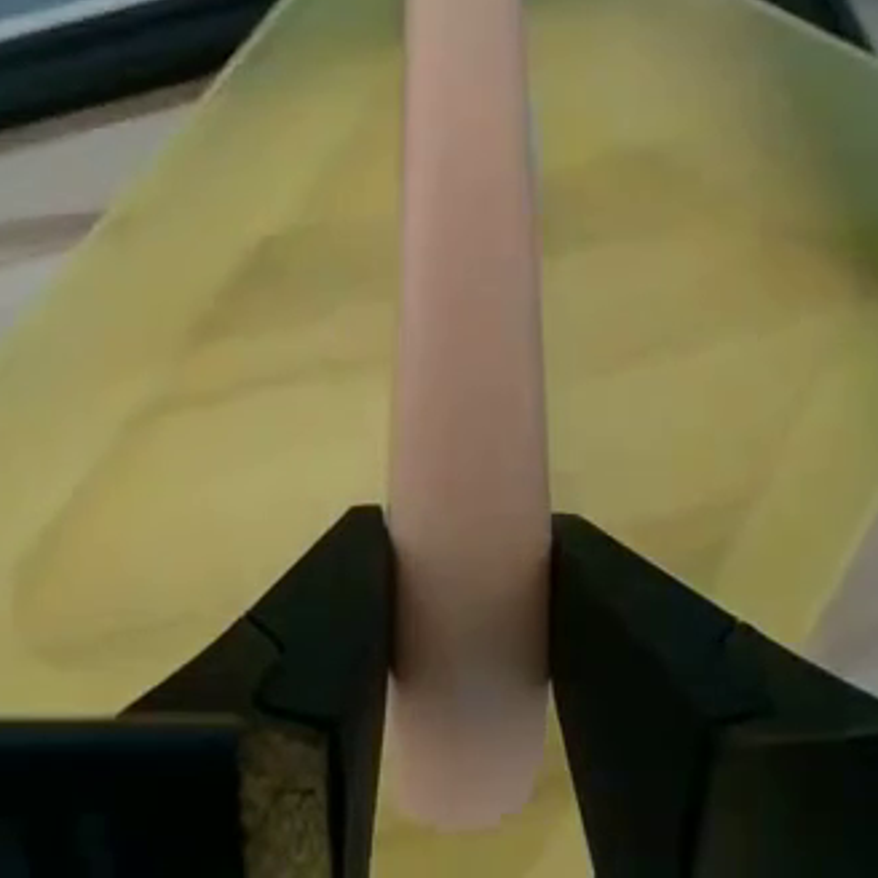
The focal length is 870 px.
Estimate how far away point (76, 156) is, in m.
0.290
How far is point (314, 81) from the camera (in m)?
0.267
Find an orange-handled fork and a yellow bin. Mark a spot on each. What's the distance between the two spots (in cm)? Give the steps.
Orange-handled fork: pixel (469, 317), depth ≈ 10.2 cm
Yellow bin: pixel (801, 263), depth ≈ 26.8 cm
Difference across the image ≈ 12.4 cm
Depth difference = 26.8 - 10.2 = 16.6 cm
Distance = √(difference across the image² + depth difference²) = √(12.4² + 16.6²) = 20.7 cm
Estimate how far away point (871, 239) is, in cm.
25.5
